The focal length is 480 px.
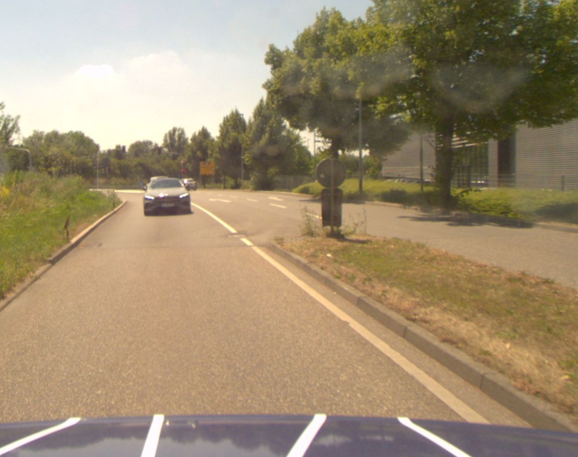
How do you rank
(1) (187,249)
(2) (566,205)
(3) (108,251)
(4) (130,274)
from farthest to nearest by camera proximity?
(2) (566,205), (1) (187,249), (3) (108,251), (4) (130,274)

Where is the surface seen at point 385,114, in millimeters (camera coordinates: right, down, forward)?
(3633, -4730, 21033)

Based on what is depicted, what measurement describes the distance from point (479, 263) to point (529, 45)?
28.2 ft

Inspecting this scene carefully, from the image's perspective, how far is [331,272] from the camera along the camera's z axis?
7.70 metres

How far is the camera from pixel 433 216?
55.3 feet

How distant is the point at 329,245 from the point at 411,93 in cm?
1023

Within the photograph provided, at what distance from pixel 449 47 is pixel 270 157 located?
2731cm

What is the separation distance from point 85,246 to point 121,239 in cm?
143

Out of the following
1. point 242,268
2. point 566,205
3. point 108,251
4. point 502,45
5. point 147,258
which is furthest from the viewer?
point 566,205

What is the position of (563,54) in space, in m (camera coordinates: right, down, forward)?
(6.70, -4.57, 14.23)

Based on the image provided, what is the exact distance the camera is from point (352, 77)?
20163 millimetres

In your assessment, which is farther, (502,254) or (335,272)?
(502,254)

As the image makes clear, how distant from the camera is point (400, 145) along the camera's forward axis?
26791 mm

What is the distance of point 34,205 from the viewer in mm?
14019

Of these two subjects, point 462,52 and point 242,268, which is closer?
point 242,268

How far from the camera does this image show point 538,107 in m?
16.5

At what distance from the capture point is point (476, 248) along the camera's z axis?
1101 cm

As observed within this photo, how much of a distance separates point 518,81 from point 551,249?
28.0 feet

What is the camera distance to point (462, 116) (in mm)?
17706

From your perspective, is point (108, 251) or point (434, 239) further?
point (434, 239)

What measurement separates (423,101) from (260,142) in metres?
24.2

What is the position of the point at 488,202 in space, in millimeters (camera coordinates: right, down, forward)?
(7512, -1202, 22123)

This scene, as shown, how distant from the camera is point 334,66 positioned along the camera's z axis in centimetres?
2385
